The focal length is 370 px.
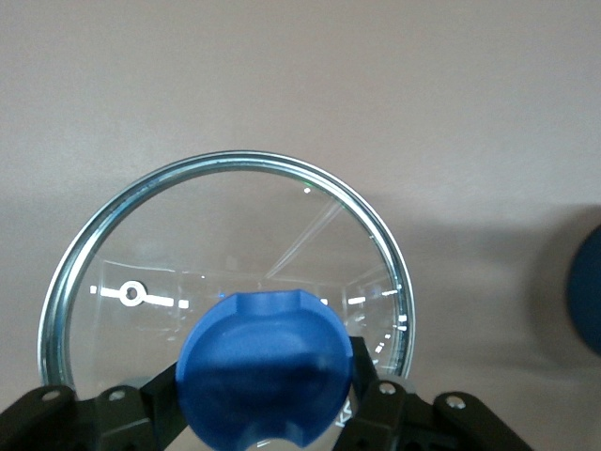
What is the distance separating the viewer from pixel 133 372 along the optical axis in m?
0.323

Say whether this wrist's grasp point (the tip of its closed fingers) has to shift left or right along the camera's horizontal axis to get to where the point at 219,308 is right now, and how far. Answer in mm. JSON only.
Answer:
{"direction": "left", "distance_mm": 18}

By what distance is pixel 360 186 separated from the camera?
0.333 m

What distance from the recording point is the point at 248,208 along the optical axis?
0.321 metres

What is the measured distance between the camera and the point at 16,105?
0.308 metres

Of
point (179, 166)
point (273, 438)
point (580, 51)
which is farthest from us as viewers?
point (580, 51)

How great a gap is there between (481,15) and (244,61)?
0.220m

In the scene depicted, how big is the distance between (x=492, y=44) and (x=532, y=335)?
11.07 inches

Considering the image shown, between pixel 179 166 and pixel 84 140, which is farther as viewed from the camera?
pixel 84 140

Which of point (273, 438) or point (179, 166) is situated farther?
point (179, 166)

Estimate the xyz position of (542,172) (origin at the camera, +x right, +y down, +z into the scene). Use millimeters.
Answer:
(228, -54, 344)

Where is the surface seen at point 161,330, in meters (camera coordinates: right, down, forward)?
(-0.123, 0.087, 0.314)

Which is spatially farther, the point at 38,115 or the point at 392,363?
the point at 38,115

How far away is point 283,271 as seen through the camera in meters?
0.327

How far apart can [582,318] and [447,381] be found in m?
0.138

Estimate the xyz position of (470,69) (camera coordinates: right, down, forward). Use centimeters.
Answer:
(15.4, -14.7, 33.3)

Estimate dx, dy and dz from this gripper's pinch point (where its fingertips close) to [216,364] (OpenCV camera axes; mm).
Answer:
(-19, -17, -42)

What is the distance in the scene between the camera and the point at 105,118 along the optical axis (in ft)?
1.030

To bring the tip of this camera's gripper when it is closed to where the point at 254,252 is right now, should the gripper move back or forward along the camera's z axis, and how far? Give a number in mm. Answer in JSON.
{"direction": "forward", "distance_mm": 160}

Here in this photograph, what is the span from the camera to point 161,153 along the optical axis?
1.047 feet

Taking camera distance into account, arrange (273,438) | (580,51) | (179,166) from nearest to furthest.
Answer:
1. (273,438)
2. (179,166)
3. (580,51)

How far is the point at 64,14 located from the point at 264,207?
0.769 feet

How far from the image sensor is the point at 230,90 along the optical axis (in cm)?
32.0

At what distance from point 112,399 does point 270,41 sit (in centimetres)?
30.5

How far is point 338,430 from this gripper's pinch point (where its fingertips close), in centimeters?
7.2

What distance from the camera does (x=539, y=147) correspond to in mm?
342

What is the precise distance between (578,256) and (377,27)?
28.8cm
